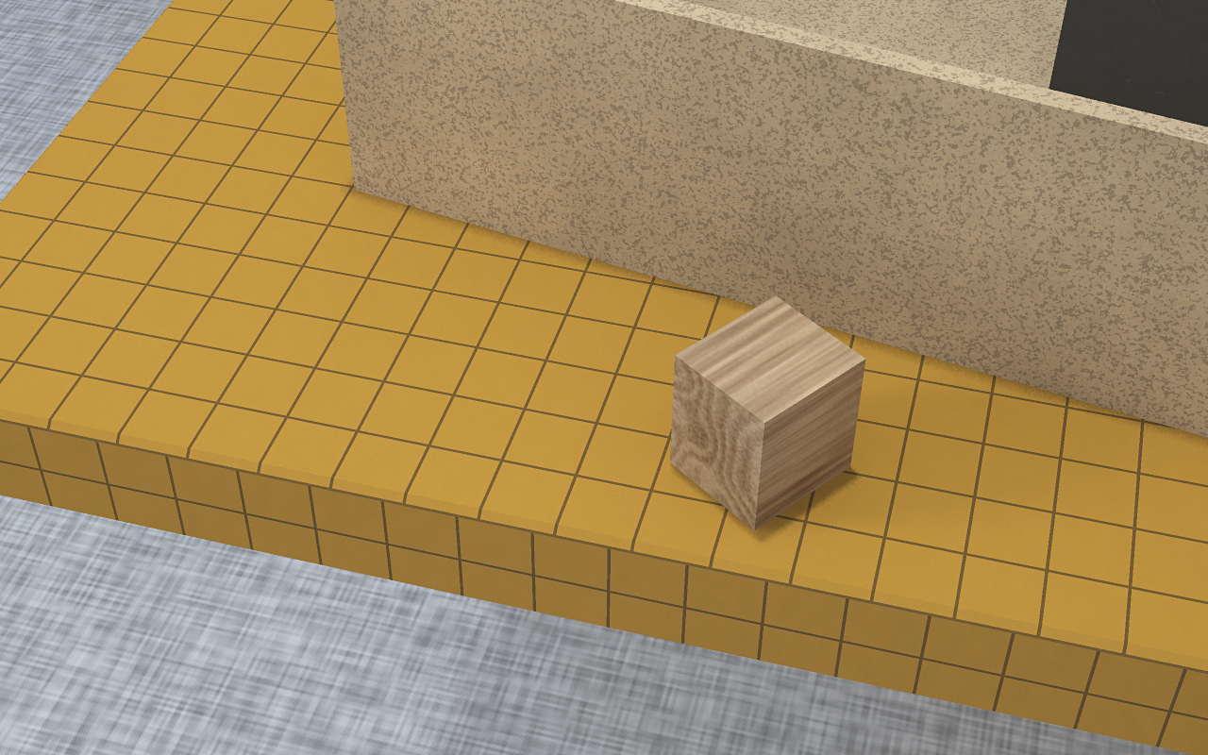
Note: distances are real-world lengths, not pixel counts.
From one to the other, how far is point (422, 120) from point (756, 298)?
0.09 m

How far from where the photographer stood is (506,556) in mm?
391

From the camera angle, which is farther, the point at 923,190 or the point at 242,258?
the point at 242,258

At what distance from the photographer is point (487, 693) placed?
4.596 feet

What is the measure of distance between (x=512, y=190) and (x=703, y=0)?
121mm

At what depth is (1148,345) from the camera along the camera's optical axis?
0.40m

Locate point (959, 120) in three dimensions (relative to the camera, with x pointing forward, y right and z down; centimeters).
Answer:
(37.9, 7.5, -5.4)

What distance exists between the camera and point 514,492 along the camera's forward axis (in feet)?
1.28

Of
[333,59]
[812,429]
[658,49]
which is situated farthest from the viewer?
[333,59]

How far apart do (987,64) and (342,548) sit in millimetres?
235

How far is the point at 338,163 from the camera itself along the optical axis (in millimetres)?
477

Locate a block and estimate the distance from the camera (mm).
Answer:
(764, 411), 363 mm

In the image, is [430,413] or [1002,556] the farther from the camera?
[430,413]

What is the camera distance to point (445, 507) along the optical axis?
15.26 inches

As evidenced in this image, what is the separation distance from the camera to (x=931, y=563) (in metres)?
0.38

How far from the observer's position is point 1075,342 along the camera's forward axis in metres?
0.40

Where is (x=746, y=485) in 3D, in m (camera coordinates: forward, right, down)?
(0.376, 0.030, 0.023)

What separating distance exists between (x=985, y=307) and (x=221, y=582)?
116.2cm
